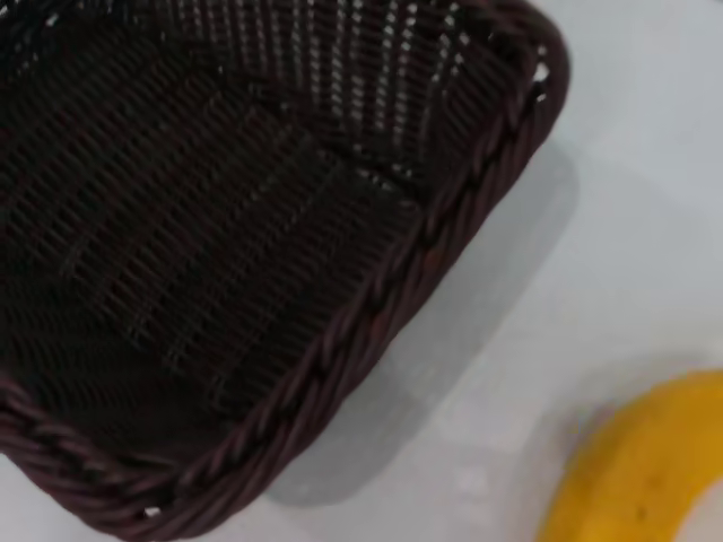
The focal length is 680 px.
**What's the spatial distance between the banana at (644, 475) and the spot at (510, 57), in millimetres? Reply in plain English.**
The banana at (644, 475) and the spot at (510, 57) are 146mm apart.

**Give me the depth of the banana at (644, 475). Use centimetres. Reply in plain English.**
Measured from the camera, the banana at (644, 475) is 23.4cm away.

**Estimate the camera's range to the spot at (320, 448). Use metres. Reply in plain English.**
Relative to the camera, the spot at (320, 448) sits at a depth of 0.258m.

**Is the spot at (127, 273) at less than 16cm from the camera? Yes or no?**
no

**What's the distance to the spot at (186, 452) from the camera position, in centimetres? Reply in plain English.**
The estimated depth of the spot at (186, 452) from the camera is 18.8cm.

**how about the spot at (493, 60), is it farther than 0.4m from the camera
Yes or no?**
no

